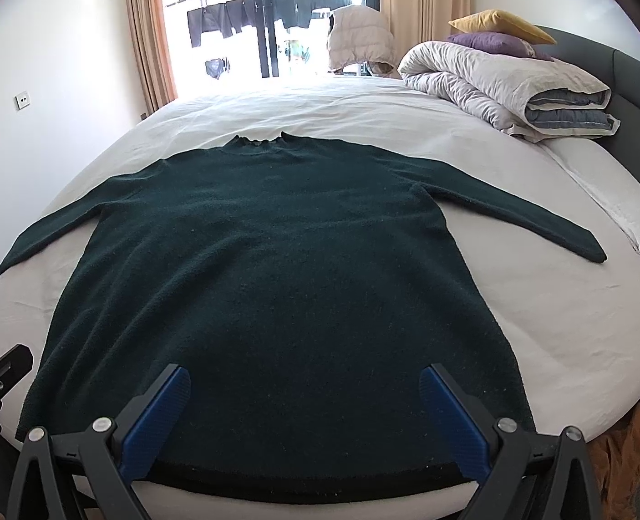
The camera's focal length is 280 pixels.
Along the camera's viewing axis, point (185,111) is 86.5 centimetres out.
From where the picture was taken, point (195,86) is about 271.5 centimetres away.
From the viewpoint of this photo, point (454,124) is 71.6 centimetres away.
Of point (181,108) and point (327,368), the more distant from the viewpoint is point (181,108).
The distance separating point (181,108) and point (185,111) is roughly 10.3 centimetres.
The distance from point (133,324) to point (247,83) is 146.1 centimetres.
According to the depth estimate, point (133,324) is 20.7 centimetres from the camera.
